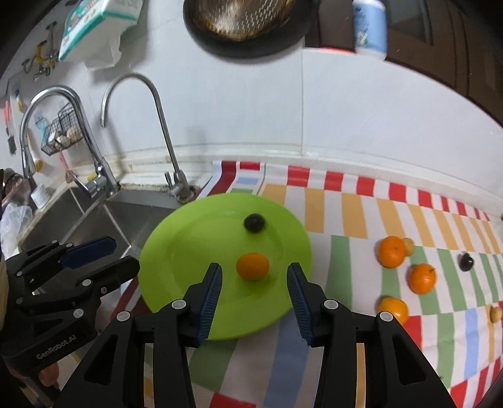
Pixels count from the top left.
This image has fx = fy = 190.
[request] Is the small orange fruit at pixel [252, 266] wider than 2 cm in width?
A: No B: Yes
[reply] B
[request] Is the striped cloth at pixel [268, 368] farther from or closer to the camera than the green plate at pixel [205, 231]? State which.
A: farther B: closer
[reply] B
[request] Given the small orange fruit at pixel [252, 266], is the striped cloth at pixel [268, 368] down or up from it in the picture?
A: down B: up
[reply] A
